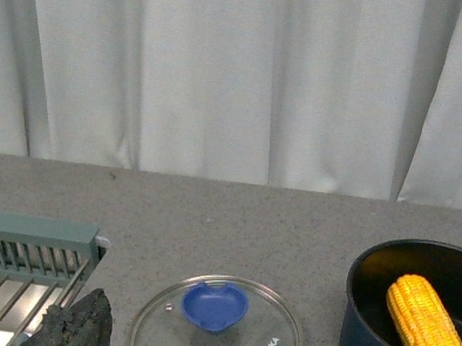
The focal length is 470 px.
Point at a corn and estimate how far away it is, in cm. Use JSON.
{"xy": [425, 325], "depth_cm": 40.8}
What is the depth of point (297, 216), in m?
0.658
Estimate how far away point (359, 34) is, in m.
0.577
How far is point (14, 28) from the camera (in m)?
0.658
